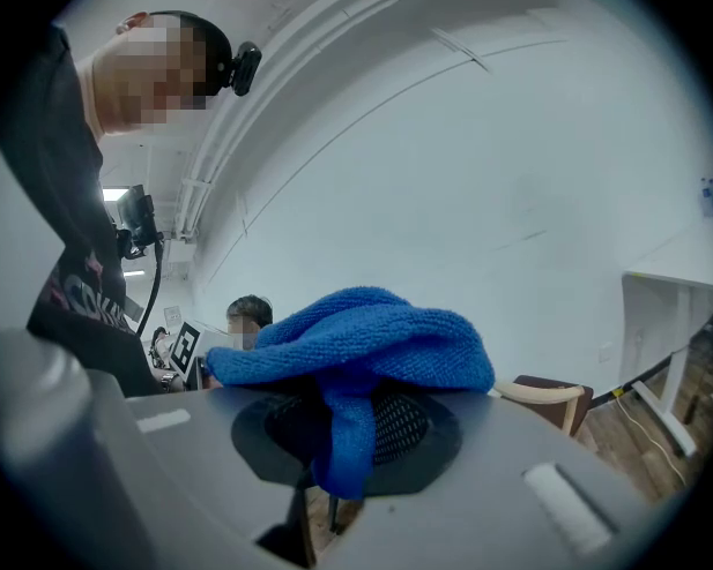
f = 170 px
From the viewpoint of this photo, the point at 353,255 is 43.4 inches away.
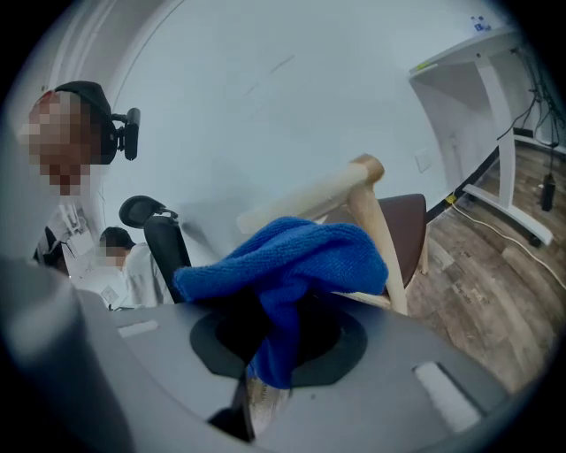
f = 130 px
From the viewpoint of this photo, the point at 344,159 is 20.0 inches away.
